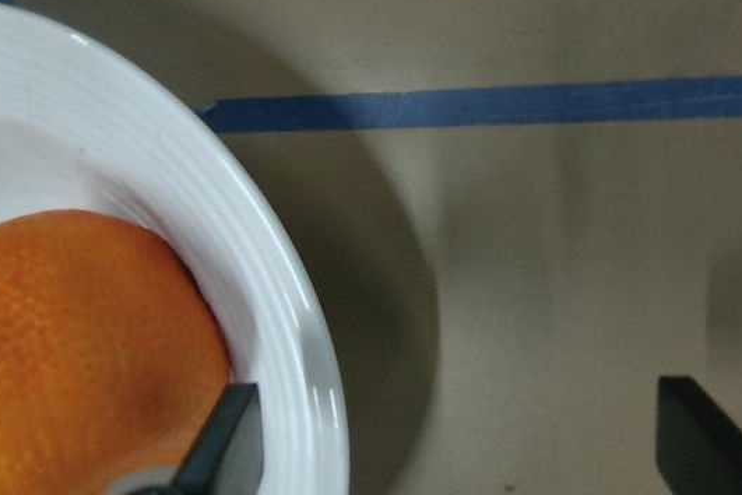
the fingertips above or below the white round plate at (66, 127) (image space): Below.
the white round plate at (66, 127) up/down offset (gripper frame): Up by 6.4 cm.
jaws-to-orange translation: Left by 8.0 cm, up by 1.5 cm, back by 1.7 cm.
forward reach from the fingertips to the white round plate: 1.6 cm.
